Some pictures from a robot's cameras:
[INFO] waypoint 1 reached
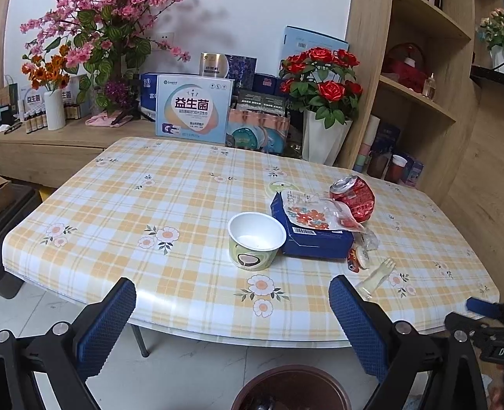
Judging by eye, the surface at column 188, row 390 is 52.8 centimeters from the camera.
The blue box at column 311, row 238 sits 36.1 centimeters from the camera.
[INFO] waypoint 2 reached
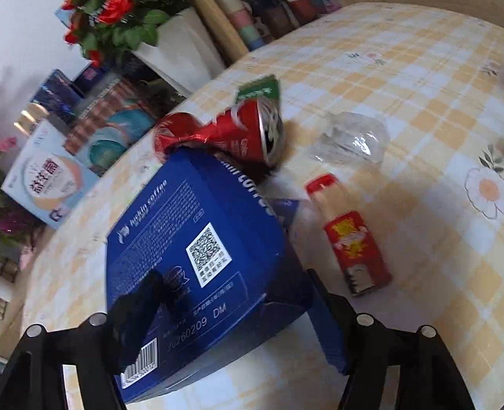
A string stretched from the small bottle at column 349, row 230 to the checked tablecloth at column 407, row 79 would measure 19.0 centimeters.
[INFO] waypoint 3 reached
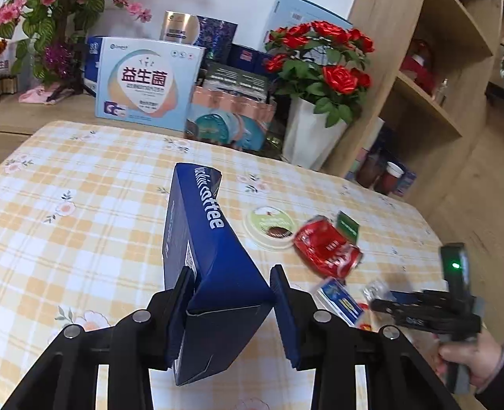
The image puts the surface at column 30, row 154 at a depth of 30.2 centimeters.
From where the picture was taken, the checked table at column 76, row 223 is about 25.0 centimeters away.
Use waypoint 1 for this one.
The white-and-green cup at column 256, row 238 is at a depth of 39.0 centimeters.
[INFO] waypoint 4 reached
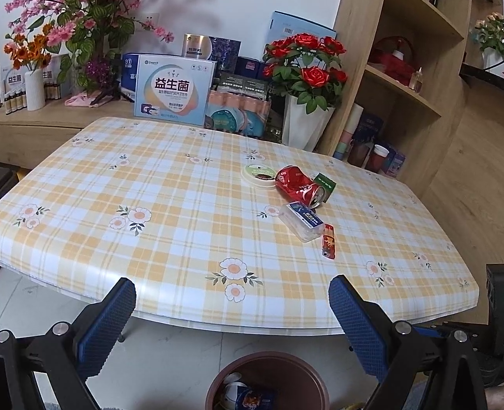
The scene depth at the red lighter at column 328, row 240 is 41.9 centimeters.
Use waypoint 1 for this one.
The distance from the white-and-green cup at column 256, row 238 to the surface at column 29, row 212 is 95.2 centimeters.
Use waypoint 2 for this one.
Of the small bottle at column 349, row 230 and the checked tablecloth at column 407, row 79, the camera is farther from the checked tablecloth.
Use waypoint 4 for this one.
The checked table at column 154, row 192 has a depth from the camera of 41.3 centimeters.
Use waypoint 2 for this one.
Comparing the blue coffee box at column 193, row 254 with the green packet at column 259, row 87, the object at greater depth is the green packet.
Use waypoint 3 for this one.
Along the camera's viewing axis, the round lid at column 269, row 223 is 35.8 centimeters out.
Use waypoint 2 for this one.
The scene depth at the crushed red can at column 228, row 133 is 15.9 centimeters.
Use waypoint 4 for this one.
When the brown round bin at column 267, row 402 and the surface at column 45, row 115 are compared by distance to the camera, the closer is the brown round bin at column 267, row 402.
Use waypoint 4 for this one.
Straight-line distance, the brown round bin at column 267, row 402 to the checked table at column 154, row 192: 61.2 centimeters.
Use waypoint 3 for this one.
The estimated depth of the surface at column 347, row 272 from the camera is 29.8 centimeters.
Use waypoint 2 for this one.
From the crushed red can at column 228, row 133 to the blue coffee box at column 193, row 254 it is 8.9 centimeters.
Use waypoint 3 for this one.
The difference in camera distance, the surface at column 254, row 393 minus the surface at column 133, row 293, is -3.9 centimeters.
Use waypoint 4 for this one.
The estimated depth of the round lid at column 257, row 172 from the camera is 52.7 centimeters.
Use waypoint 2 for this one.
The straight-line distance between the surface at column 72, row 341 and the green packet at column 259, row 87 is 31.1 centimeters.
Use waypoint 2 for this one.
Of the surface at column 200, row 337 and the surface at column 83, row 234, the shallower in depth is the surface at column 200, row 337.
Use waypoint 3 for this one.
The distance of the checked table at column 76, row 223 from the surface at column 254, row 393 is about 29.0 centimeters.
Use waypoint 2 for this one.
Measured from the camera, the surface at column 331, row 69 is 25.7 centimeters away.
